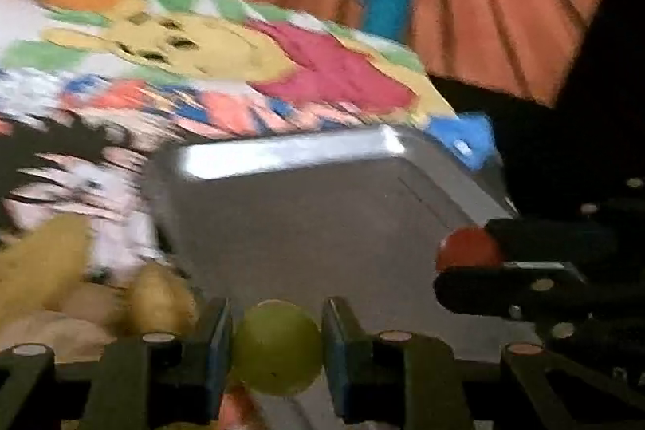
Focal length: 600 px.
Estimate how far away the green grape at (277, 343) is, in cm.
13.9
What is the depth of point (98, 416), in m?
0.073
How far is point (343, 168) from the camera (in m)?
0.372
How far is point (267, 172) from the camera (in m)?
0.352
